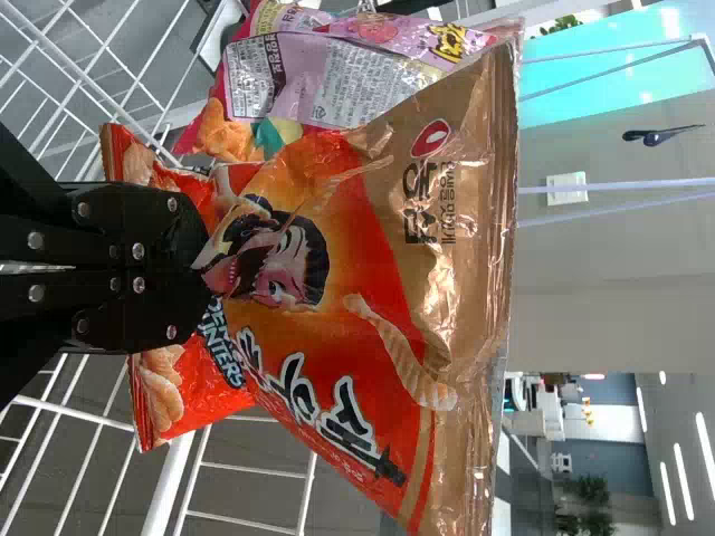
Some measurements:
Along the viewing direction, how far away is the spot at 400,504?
14.1 centimetres

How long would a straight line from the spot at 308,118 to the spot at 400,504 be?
23.0 centimetres

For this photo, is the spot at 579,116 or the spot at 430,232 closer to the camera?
the spot at 430,232

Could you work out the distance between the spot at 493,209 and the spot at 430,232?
2.0 centimetres

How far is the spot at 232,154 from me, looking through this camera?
30.5 centimetres

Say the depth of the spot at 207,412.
22.8 centimetres

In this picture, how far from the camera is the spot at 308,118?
28.5 centimetres

